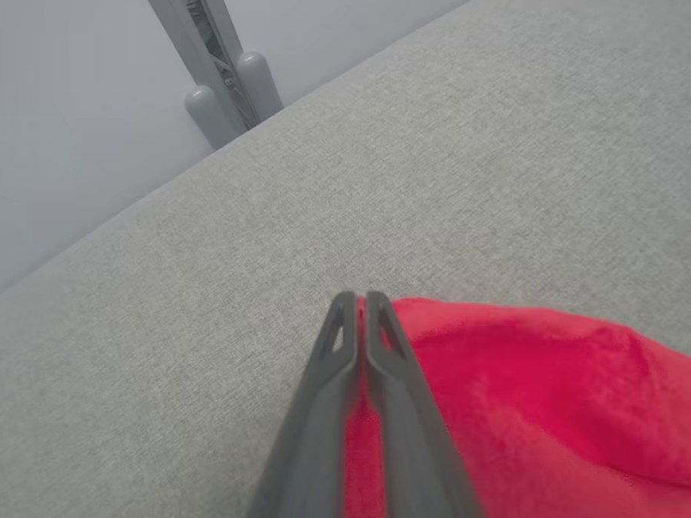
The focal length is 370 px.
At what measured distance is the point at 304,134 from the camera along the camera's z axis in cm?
23.2

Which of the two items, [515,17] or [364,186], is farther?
[515,17]

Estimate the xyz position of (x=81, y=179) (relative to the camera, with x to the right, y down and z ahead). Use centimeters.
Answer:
(-30.5, -9.3, 44.8)

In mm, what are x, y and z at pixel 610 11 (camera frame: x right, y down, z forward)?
(180, -169, 242)

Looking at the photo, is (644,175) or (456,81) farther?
(456,81)

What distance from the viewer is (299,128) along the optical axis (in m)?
0.237

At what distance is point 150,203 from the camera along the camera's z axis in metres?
0.229

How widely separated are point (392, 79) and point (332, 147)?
6.7cm

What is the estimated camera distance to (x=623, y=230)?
0.164 m

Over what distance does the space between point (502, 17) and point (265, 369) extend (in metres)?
0.279

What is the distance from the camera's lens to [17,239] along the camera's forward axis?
44.8 centimetres

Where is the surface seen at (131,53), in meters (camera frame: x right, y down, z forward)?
(-0.214, -0.206, 0.388)

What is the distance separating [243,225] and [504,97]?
0.543 feet

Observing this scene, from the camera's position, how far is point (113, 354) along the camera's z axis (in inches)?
7.04

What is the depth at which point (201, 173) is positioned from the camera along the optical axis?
0.234m

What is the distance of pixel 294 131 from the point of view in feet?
0.773

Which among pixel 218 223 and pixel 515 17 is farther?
pixel 515 17

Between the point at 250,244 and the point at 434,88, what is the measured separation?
14.6cm

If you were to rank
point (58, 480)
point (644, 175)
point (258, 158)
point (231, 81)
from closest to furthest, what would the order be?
1. point (58, 480)
2. point (644, 175)
3. point (258, 158)
4. point (231, 81)

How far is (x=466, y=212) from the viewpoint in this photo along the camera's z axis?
0.596 ft

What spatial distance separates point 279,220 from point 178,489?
0.128m

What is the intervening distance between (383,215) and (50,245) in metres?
0.485

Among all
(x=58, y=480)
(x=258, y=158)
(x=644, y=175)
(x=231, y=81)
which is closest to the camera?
(x=58, y=480)
